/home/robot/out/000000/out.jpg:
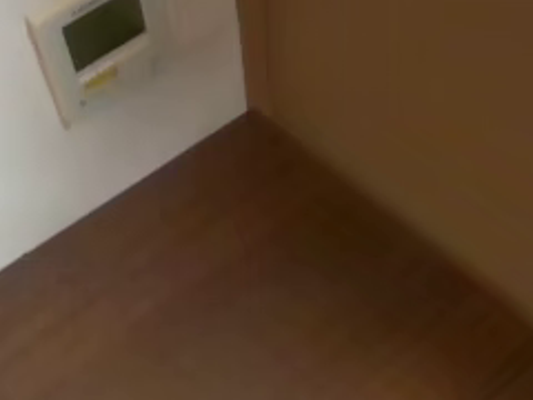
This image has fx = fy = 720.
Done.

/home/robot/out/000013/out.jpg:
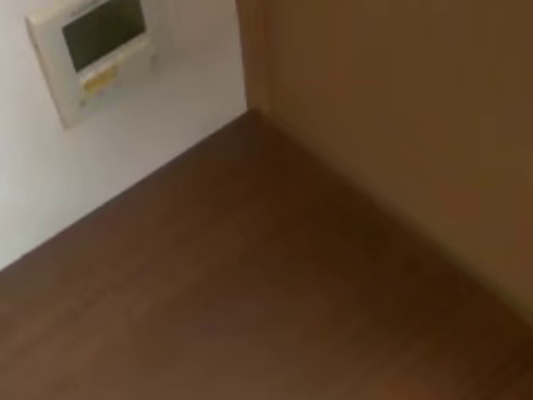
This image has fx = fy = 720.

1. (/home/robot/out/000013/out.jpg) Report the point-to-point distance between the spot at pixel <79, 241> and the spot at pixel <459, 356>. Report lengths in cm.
39.8
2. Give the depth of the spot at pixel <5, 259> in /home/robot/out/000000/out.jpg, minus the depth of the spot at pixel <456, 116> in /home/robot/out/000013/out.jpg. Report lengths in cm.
12.0
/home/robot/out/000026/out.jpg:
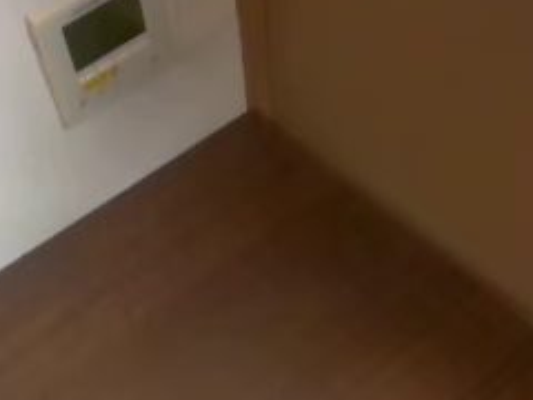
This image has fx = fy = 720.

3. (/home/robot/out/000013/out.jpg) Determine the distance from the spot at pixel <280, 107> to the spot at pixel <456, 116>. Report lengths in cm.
25.9
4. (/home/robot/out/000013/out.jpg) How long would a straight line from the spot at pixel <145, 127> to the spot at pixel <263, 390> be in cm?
30.1
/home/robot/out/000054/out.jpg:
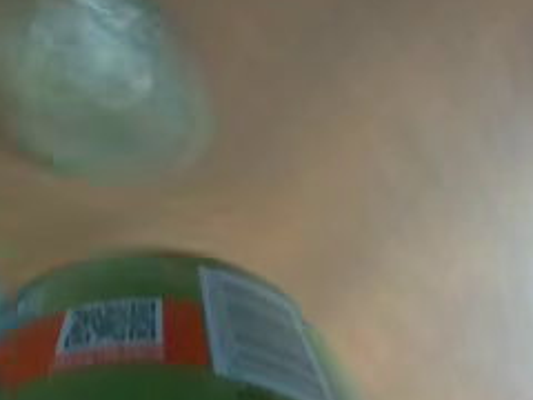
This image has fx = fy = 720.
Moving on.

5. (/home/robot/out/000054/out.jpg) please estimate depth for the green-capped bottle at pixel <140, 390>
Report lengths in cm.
7.0
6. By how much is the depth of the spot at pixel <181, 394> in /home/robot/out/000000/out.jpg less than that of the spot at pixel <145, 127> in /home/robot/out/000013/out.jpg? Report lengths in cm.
11.4
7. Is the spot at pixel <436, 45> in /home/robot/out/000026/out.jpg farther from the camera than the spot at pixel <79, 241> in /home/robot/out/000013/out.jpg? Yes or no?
no
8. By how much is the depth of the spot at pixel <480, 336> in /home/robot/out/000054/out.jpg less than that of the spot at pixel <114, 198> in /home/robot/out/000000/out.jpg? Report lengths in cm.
50.0
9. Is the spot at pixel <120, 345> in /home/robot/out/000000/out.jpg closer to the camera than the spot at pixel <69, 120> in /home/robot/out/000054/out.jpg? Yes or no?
no
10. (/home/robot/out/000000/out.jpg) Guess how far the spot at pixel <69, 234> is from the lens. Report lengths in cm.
77.3
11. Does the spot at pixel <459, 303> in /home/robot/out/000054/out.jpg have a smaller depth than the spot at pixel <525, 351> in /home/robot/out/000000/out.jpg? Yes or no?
yes
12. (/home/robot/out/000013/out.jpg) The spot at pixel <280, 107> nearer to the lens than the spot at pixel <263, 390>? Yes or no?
no
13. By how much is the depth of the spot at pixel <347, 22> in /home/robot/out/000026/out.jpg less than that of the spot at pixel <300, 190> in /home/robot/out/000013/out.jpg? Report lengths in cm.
14.4
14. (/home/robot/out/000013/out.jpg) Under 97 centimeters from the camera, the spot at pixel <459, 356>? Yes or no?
yes
